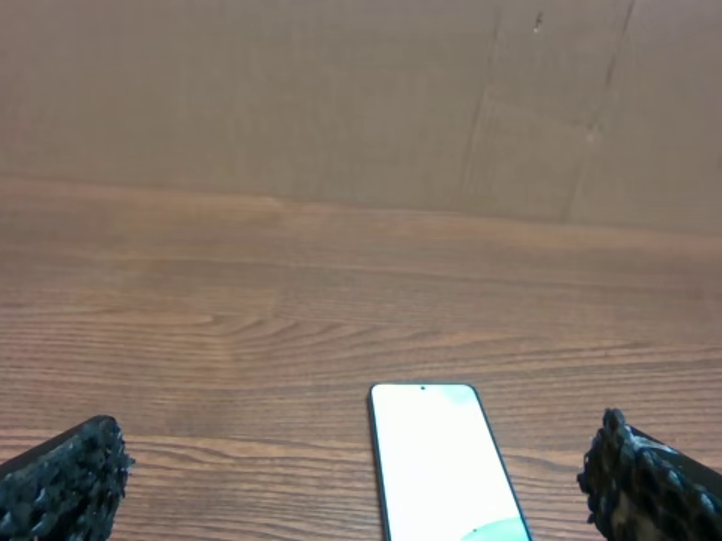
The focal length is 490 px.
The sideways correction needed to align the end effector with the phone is 4.6 centimeters right.
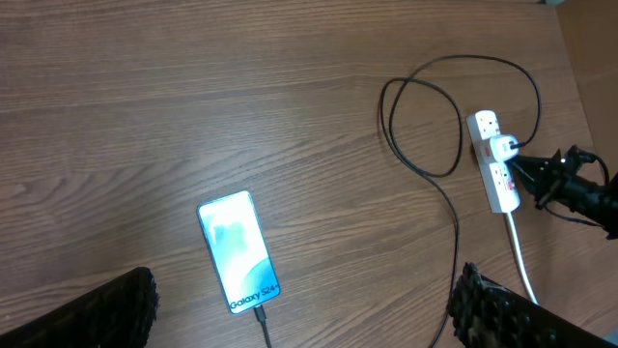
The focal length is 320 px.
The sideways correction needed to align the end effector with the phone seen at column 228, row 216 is 11.5 centimeters left.
